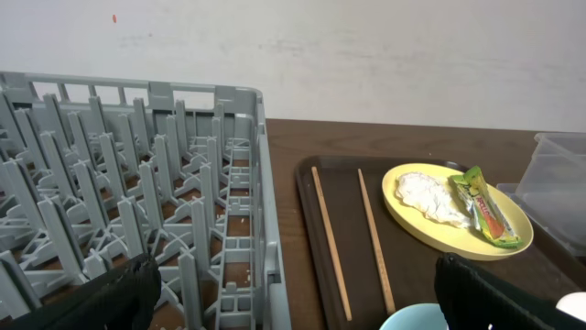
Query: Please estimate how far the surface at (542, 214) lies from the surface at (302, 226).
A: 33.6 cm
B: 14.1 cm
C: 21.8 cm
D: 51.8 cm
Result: A
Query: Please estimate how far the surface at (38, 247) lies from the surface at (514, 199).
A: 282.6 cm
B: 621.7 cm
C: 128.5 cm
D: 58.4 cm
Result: D
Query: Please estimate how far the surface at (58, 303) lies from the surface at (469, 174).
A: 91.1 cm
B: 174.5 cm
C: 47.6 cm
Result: C
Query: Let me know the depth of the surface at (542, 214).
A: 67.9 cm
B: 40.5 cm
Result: B
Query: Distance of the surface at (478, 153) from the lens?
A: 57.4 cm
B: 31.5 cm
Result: A
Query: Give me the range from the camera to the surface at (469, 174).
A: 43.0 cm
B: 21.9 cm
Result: A
